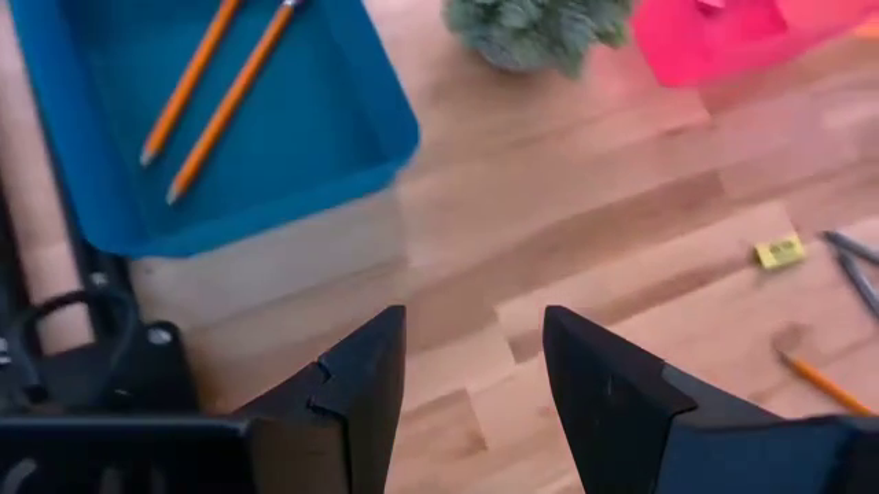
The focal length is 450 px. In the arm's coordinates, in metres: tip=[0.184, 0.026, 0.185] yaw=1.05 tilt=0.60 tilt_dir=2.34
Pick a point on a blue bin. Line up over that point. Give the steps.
Blue bin: pixel (319, 143)
Where the gripper would land: (404, 344)
Error right in the image ≈ -0.064 m
Error up in the image ≈ 0.142 m
Image right, in the arm's axes = (cos(yaw), sin(yaw)) = (cos(1.05), sin(1.05)) = (0.498, 0.867)
Image up, in the arm's axes = (-sin(yaw), cos(yaw)) = (-0.867, 0.498)
Move = error right · image right + error up · image up = -0.064 · (0.498, 0.867) + 0.142 · (-0.867, 0.498) = (-0.155, 0.015) m
New position = tip + move = (0.184, 0.026) + (-0.155, 0.015) = (0.029, 0.041) m
Distance to move = √((-0.155)² + 0.015²) = 0.156 m
Lined up before the move (within 0.02 m)? 0.156 ≥ 0.02, so no
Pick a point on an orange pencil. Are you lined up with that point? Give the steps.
Orange pencil: pixel (169, 117)
Where the gripper would land: (404, 344)
Error right in the image ≈ -0.164 m
Error up in the image ≈ 0.151 m
Image right, in the arm's axes = (cos(yaw), sin(yaw)) = (cos(1.05), sin(1.05)) = (0.498, 0.867)
Image up, in the arm's axes = (-sin(yaw), cos(yaw)) = (-0.867, 0.498)
Move = error right · image right + error up · image up = -0.164 · (0.498, 0.867) + 0.151 · (-0.867, 0.498) = (-0.213, -0.067) m
New position = tip + move = (0.184, 0.026) + (-0.213, -0.067) = (-0.029, -0.041) m
Distance to move = √((-0.213)² + (-0.067)²) = 0.223 m
Lined up (within 0.02 m)? 0.223 ≥ 0.02, so no
